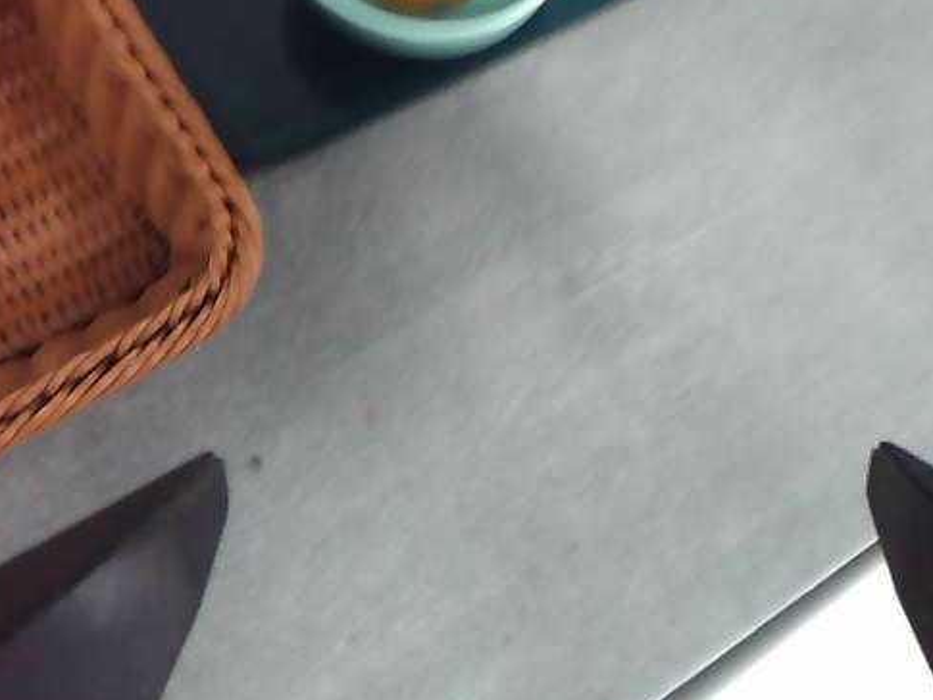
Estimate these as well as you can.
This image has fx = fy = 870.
Query: What lateral offset separates the wicker basket at column 37, row 185 from the gripper's fingertips?
Result: 18.7 cm to the left
Query: How far forward is the wicker basket at column 37, row 185, measured from the fingertips along where the gripper points?
Result: 20.2 cm
